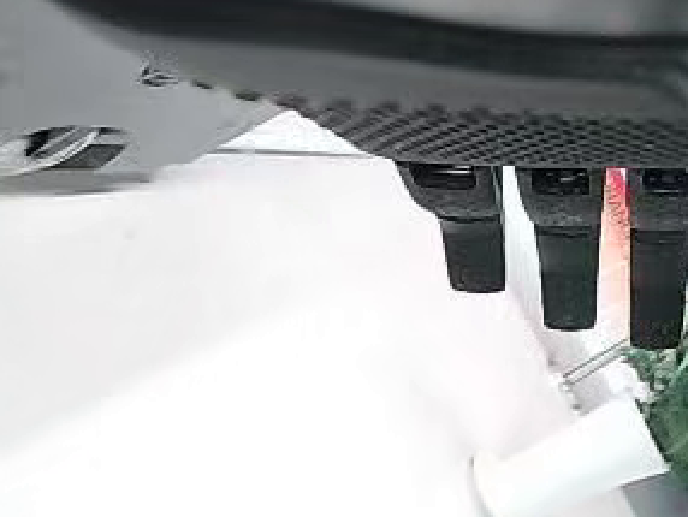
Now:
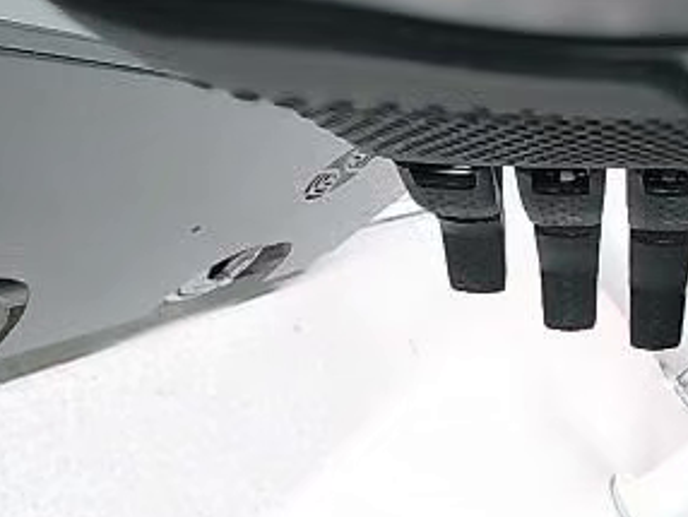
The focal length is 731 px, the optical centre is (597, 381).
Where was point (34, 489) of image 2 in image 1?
out of view
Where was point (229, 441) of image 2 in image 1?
[23, 338]
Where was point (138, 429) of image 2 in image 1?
out of view
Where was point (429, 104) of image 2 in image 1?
on the gripper
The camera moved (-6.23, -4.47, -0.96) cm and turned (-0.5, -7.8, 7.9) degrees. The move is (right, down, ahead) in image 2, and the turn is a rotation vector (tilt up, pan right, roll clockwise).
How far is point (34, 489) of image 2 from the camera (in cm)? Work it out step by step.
Match in image 1: out of view, so can't triangulate
Depth by eye ≈ 62.3 cm
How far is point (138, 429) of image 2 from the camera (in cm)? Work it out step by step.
Match in image 1: out of view, so can't triangulate
Depth by eye ≈ 75.6 cm
